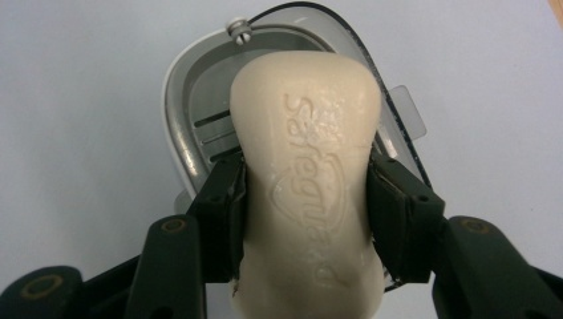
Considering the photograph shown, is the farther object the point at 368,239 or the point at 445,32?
the point at 445,32

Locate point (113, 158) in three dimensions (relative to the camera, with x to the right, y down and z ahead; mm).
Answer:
(-87, -1, 150)

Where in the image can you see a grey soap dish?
(193, 126)

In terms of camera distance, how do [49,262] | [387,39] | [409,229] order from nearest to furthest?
[409,229], [49,262], [387,39]

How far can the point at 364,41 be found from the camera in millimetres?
177

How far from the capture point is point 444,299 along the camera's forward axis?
0.216ft

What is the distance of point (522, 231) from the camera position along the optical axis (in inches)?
7.22

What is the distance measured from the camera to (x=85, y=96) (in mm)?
151

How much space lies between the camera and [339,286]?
3.23 inches

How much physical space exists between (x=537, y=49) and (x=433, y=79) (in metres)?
0.080

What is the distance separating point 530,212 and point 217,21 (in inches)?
9.00

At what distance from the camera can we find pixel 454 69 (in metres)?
0.185

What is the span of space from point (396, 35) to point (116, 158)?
180 mm

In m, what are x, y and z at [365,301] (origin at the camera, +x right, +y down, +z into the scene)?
(0.025, 0.041, 0.084)

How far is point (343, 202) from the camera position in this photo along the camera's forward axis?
0.275ft

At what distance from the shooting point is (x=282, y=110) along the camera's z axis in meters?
0.083

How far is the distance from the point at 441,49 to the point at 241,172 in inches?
6.56

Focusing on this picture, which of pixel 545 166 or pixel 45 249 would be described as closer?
pixel 45 249
